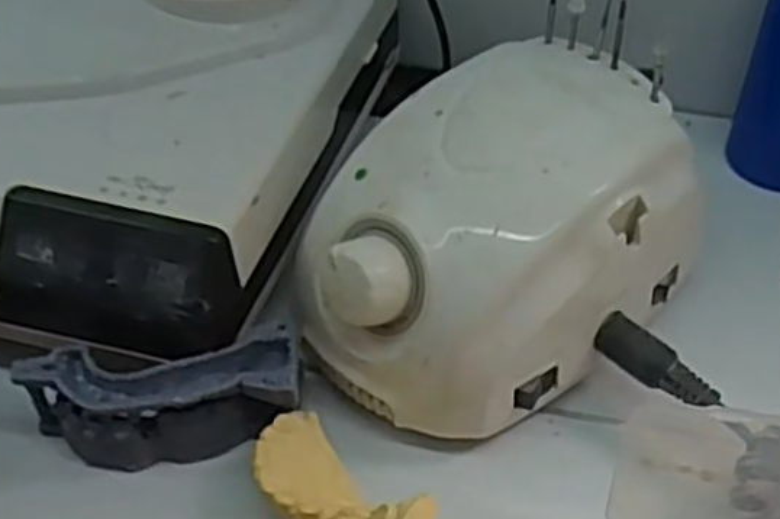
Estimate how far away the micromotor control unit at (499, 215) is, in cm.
34.1
